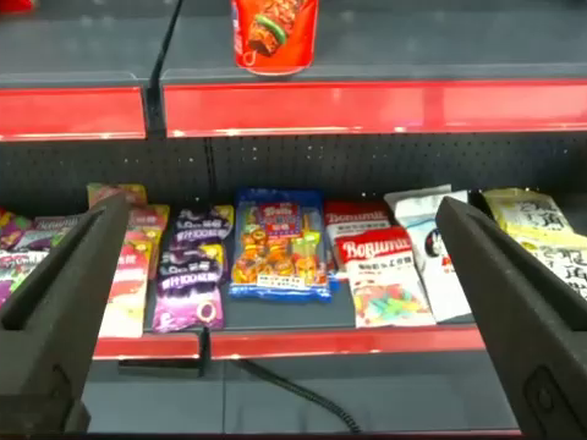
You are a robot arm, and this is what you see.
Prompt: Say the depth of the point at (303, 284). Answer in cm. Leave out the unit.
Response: 64.6

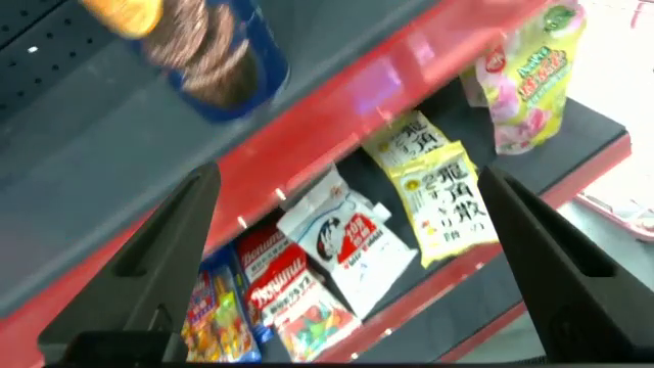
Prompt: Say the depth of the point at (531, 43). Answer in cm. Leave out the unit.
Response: 45.9

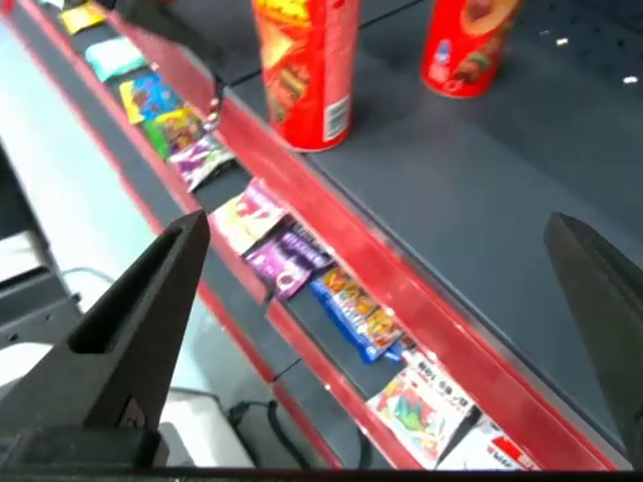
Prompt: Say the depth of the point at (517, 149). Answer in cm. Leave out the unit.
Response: 36.1

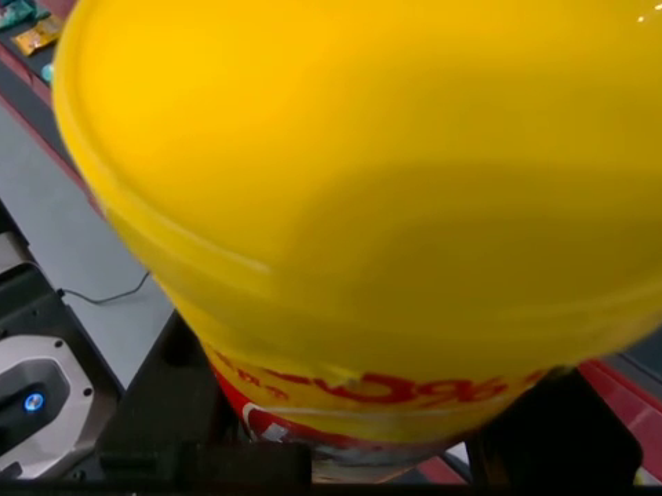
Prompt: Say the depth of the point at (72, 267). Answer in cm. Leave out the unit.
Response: 136.9

